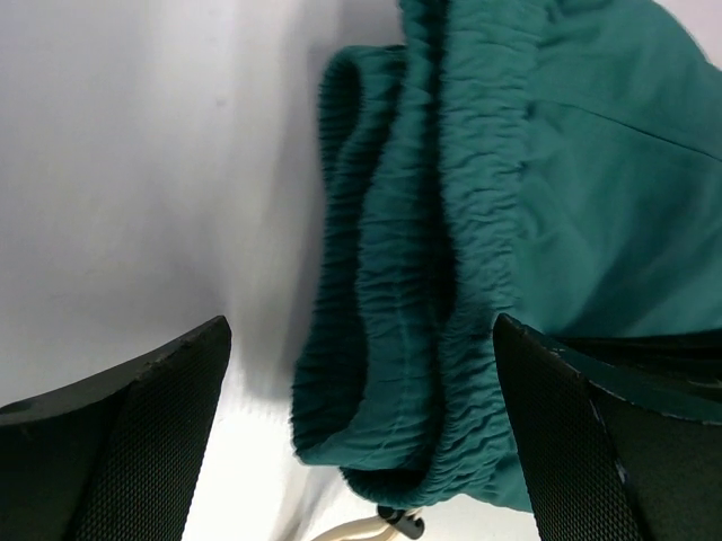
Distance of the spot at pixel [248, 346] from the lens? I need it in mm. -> 165 millimeters, roughly.
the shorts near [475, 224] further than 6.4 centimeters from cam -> Yes
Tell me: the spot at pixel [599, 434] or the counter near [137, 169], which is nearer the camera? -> The spot at pixel [599, 434], by the look of it.
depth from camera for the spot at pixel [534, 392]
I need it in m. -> I'd say 0.116 meters.
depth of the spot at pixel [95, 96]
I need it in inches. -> Somewhere near 5.0 inches.
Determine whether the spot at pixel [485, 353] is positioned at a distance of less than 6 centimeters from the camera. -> No
